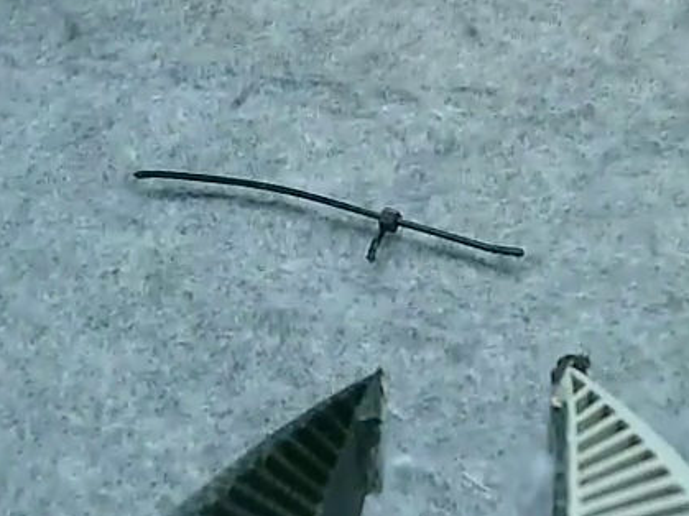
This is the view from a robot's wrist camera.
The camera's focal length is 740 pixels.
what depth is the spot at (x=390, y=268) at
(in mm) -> 183 millimetres
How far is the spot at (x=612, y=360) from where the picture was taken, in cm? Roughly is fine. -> 16 centimetres
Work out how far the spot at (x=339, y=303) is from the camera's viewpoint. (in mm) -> 184 millimetres
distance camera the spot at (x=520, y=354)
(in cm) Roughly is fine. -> 17 centimetres
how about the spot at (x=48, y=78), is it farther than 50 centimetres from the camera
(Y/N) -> N
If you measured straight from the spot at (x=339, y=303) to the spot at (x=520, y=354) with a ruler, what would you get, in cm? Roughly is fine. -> 5 centimetres
